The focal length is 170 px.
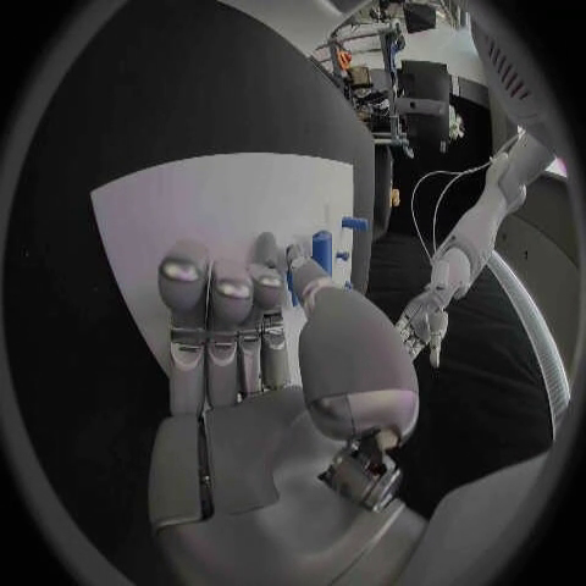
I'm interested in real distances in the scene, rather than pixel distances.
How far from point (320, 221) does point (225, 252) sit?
0.470ft

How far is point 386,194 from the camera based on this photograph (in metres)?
1.144

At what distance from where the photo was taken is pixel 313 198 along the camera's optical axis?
184mm

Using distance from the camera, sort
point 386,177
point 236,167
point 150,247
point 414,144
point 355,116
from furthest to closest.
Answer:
point 386,177 > point 414,144 > point 355,116 > point 236,167 > point 150,247

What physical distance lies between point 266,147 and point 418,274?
2128 millimetres

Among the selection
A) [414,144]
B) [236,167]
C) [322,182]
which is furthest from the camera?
[414,144]

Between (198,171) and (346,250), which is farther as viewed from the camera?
(346,250)

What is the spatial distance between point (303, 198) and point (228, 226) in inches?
3.84

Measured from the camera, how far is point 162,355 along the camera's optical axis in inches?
3.12

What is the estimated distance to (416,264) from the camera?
172.5 cm

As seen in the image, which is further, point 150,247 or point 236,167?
point 236,167

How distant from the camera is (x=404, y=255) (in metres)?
1.934

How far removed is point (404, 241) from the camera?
2.305m

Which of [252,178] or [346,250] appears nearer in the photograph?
[252,178]

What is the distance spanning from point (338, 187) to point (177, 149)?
0.243m

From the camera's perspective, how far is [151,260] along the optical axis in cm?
6.8

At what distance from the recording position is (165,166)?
6.2 centimetres

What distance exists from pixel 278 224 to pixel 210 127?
0.086 metres

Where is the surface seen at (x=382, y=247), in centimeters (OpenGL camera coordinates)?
(143.6, 54.6, -220.1)

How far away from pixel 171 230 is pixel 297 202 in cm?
12.3

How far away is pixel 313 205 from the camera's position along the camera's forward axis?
0.186 m

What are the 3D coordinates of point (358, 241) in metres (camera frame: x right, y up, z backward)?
(0.206, 0.120, -0.444)

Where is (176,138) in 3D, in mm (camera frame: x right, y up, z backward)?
(-62, 68, -63)
